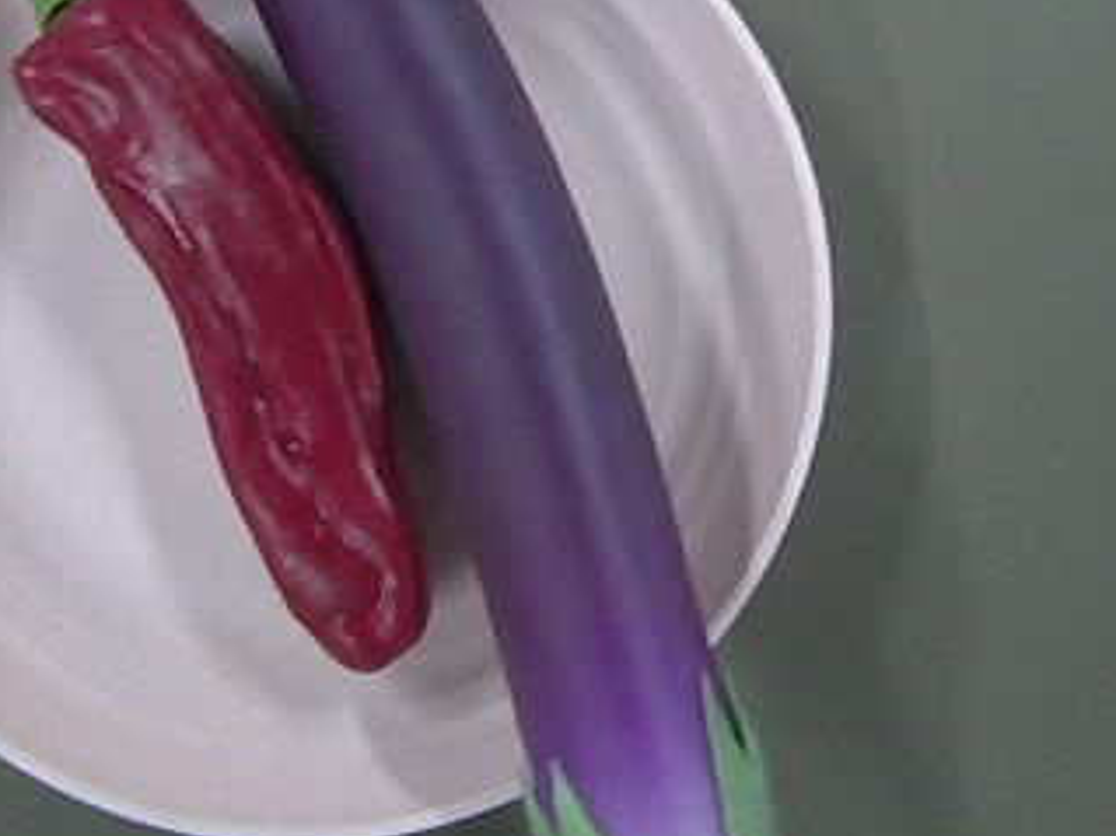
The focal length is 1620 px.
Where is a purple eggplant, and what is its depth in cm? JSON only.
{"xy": [645, 767], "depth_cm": 26.1}
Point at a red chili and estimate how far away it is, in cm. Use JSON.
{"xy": [211, 190], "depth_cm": 29.2}
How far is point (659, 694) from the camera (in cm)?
26.6
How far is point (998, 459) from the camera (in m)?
0.330
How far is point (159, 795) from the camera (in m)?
0.296
